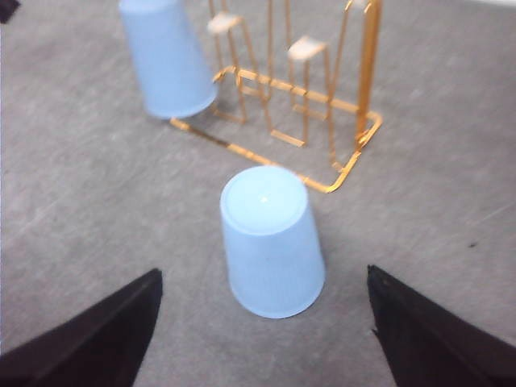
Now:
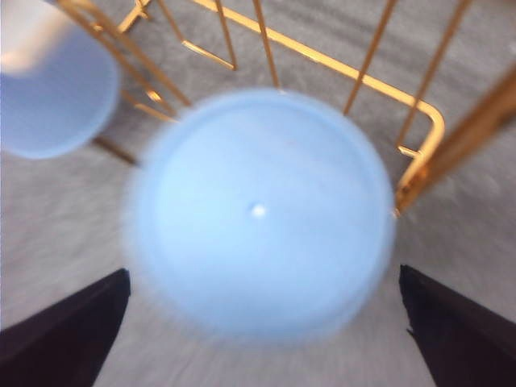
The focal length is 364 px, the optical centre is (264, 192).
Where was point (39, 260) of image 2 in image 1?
[147, 183]
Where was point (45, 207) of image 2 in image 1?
[154, 158]
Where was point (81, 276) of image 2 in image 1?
[173, 190]
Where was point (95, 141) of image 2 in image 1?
[188, 128]
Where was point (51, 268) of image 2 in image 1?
[154, 186]
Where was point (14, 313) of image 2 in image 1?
[126, 209]
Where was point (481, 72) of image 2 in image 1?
[400, 100]
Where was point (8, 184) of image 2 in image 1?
[131, 148]
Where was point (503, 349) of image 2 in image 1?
on the gripper
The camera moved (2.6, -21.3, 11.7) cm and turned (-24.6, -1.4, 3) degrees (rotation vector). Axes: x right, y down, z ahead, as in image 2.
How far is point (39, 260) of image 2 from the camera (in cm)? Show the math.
Match in image 1: (147, 183)
Lens distortion: small
With the camera's turn undone = (147, 183) rotated by (24.6, 1.4, -3) degrees = (140, 22)
Parallax in y = 22 − 260 = -238 px
Pixels from centre = 22 − 192 = -170 px
Depth = (focal length × move down − pixels from centre × move ahead) ÷ parallax = (364 × (-21.3) − (-170) × 11.7) ÷ (-238) = (-7753.2 − (-1989)) ÷ (-238) = -5764.2 ÷ (-238) = 24.2 cm
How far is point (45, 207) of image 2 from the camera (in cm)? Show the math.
Match in image 1: (154, 158)
Lens distortion: small
With the camera's turn undone = (154, 158) rotated by (24.6, 1.4, -3) degrees = (142, -10)
Parallax in y = -10 − 207 = -217 px
Pixels from centre = -10 − 192 = -202 px
Depth = (focal length × move down − pixels from centre × move ahead) ÷ parallax = (364 × (-21.3) − (-202) × 11.7) ÷ (-217) = (-7753.2 − (-2363.4)) ÷ (-217) = -5389.8 ÷ (-217) = 24.8 cm
